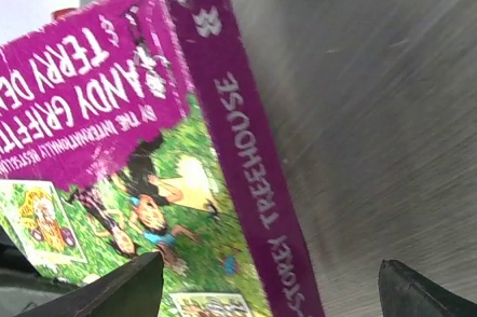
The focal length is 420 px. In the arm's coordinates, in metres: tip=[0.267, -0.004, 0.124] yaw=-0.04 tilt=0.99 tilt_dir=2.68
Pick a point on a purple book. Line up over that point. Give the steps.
Purple book: at (109, 133)
Going straight down, the gripper lands at: (270, 259)
Error right in the image ≈ -0.034 m
Error up in the image ≈ 0.044 m
Image right, in the arm's axes = (cos(yaw), sin(yaw)) = (cos(-0.04), sin(-0.04)) = (0.999, -0.040)
Image up, in the arm's axes = (-sin(yaw), cos(yaw)) = (0.040, 0.999)
Move = error right × image right + error up × image up = -0.034 × (0.999, -0.040) + 0.044 × (0.040, 0.999) = (-0.032, 0.045) m
New position = tip + move = (0.267, -0.004) + (-0.032, 0.045) = (0.235, 0.041) m
Distance to move = √((-0.032)² + 0.045²) = 0.055 m
Lined up already (within 0.02 m)? 0.055 ≥ 0.02, so no
